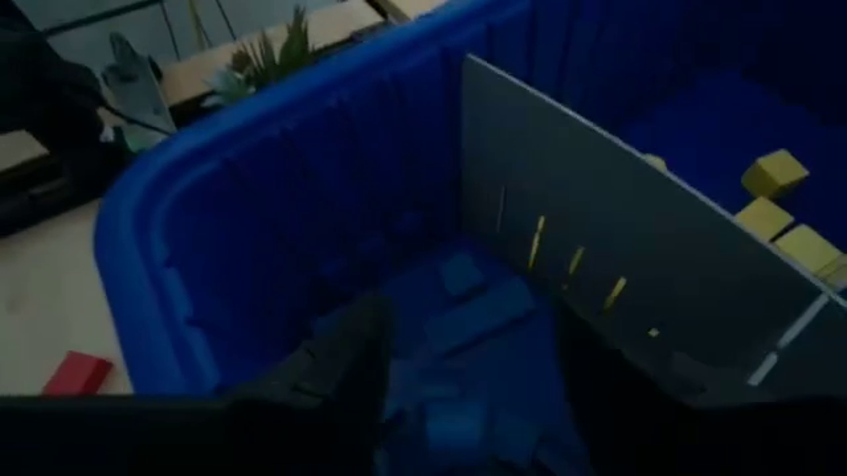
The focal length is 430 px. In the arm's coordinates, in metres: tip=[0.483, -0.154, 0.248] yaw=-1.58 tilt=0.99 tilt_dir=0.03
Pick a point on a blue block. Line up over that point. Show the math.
Blue block: at (504, 304)
Spot straight below the gripper: (458, 457)
Gap right in the picture ≈ 0.041 m
Gap up in the picture ≈ 0.107 m
Picture right, in the arm's axes = (cos(yaw), sin(yaw)) = (cos(-1.58), sin(-1.58)) = (-0.009, -1.000)
Picture up, in the arm's axes = (-sin(yaw), cos(yaw)) = (1.000, -0.009)
Move = gap right × picture right + gap up × picture up = 0.041 × (-0.009, -1.000) + 0.107 × (1.000, -0.009) = (0.107, -0.042) m
Target = tip + move = (0.483, -0.154) + (0.107, -0.042) = (0.590, -0.196) m
Length of the move = √(0.107² + (-0.042)²) = 0.115 m
Lined up already (within 0.02 m)? 0.115 ≥ 0.02, so no
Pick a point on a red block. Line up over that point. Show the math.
Red block: at (84, 369)
Spot straight below the gripper: (458, 457)
Gap right in the picture ≈ -0.292 m
Gap up in the picture ≈ 0.063 m
Picture right, in the arm's axes = (cos(yaw), sin(yaw)) = (cos(-1.58), sin(-1.58)) = (-0.009, -1.000)
Picture up, in the arm's axes = (-sin(yaw), cos(yaw)) = (1.000, -0.009)
Move = gap right × picture right + gap up × picture up = -0.292 × (-0.009, -1.000) + 0.063 × (1.000, -0.009) = (0.066, 0.291) m
Target = tip + move = (0.483, -0.154) + (0.066, 0.291) = (0.549, 0.137) m
Length of the move = √(0.066² + 0.291²) = 0.298 m
Lined up already (within 0.02 m)? 0.298 ≥ 0.02, so no
